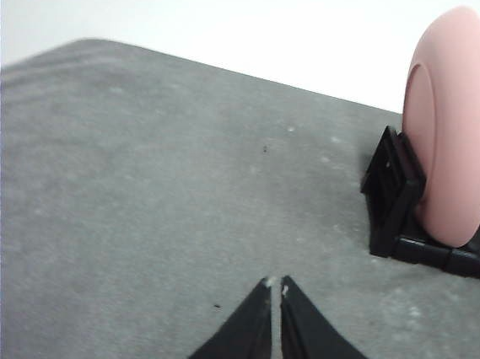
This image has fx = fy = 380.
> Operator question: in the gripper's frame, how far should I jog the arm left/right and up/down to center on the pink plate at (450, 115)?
Go 116 mm to the right and 32 mm up.
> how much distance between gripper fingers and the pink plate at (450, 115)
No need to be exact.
I estimate 198 mm.
